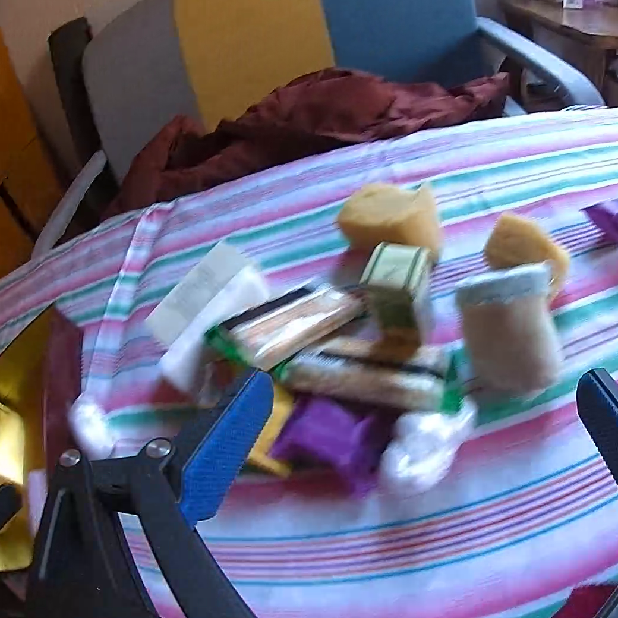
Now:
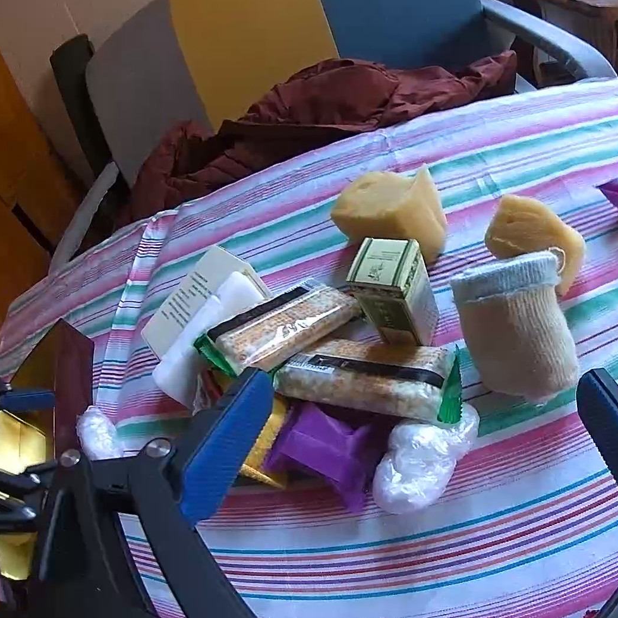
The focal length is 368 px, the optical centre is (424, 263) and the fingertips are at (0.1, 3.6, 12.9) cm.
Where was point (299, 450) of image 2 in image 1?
[306, 438]
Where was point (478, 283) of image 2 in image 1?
[479, 290]
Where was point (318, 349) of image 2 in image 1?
[325, 344]
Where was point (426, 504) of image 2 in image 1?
[428, 488]
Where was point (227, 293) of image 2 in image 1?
[237, 288]
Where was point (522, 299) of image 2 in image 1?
[517, 306]
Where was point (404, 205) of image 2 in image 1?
[409, 216]
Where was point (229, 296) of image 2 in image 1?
[238, 290]
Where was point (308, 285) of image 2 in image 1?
[312, 285]
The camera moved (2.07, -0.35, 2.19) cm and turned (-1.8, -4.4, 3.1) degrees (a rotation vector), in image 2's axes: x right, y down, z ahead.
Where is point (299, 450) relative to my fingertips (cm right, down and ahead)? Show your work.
In image 1: (306, 438)
Lens distortion: too large to triangulate
Depth by eye ≈ 16.8 cm
Right of the camera ≈ -6.6 cm
Down from the camera ≈ 9.9 cm
From the fingertips = (right, down, depth) − fingertips = (-6.6, 9.9, 16.8) − (0.1, 3.6, 12.9) = (-6.7, 6.3, 3.9) cm
Between the fingers? no
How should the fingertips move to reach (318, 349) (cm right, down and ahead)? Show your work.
In image 1: (325, 344)
Lens distortion: small
With the camera's turn undone = (325, 344) rotated by (1.8, 4.4, -3.1) degrees = (359, 335)
Disparity in x = 359 − 318 = 41 px
Pixels from centre = 359 − 424 = -65 px
Depth = (focal length × move right − pixels from centre × move ahead) / disparity = (368 × 2.07 − (-65) × 2.19) / 41 = (761.76 − (-142.35)) / 41 = 904.11 / 41 = 22.1 cm
Right of the camera ≈ -6.7 cm
Down from the camera ≈ 5.4 cm
From the fingertips = (right, down, depth) − fingertips = (-6.7, 5.4, 22.1) − (0.1, 3.6, 12.9) = (-6.8, 1.8, 9.2) cm
Between the fingers? no
